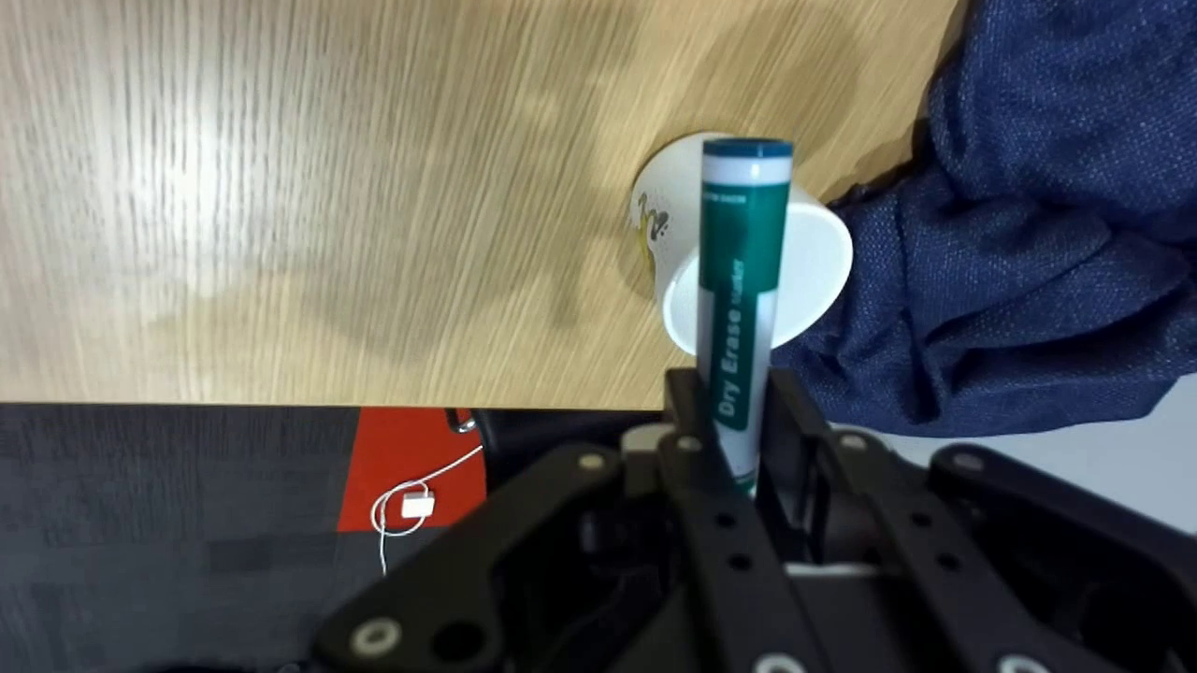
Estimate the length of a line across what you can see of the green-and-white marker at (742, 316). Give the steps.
Real span ≈ 1.6 cm
Edge pixels: (699, 313), (775, 319)
Span in pixels = √((775 − 699)² + (319 − 313)²) = 76 px
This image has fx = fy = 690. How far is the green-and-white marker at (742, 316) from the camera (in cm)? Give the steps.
Depth = focal length × real span / span in pixels = 690 × 1.6 / 76 = 14.5 cm
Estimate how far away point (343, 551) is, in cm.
172.9
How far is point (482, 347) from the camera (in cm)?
41.0
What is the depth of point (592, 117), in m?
0.326
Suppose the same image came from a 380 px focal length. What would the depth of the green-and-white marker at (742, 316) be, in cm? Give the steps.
Depth = focal length × real span / span in pixels = 380 × 1.6 / 76 = 8.0 cm
